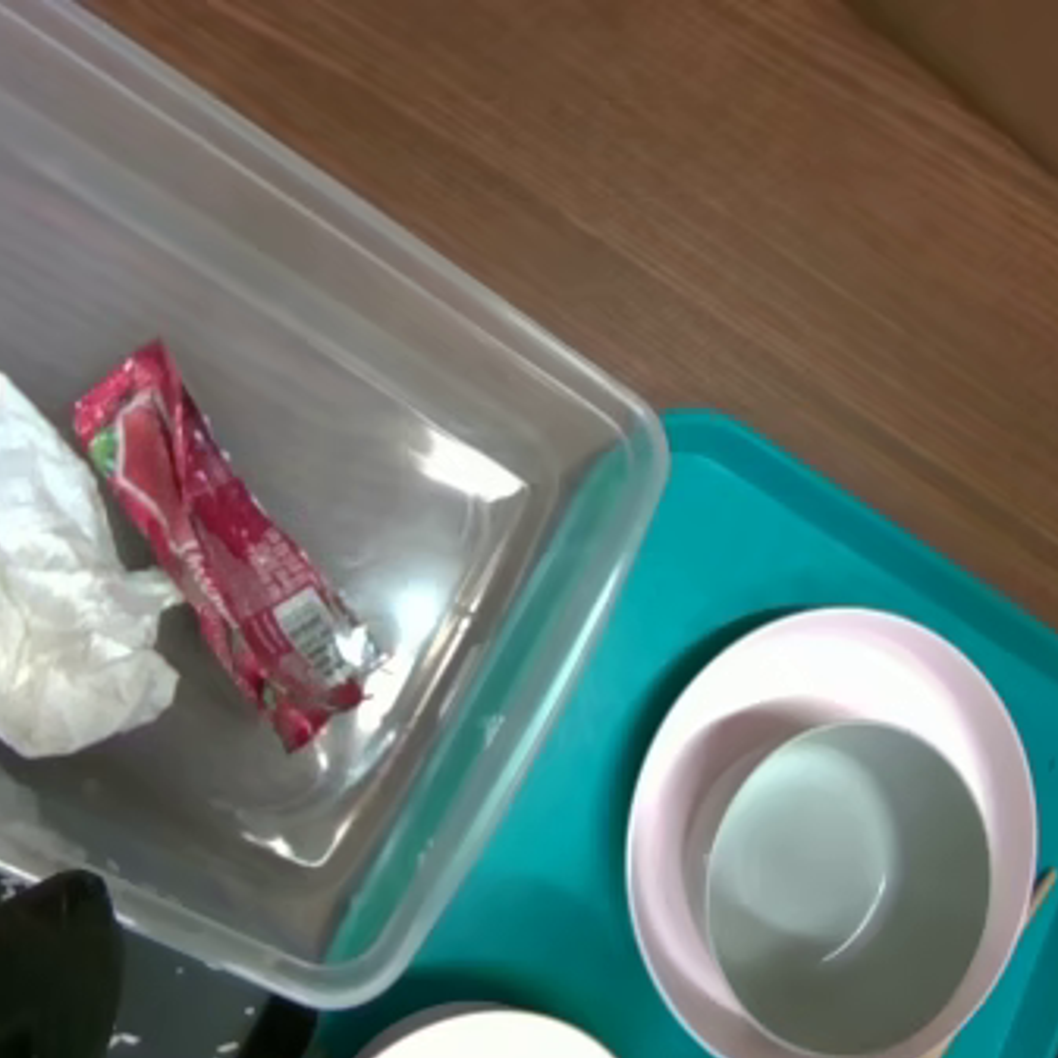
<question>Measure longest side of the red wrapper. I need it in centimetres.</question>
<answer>12.8 cm.</answer>
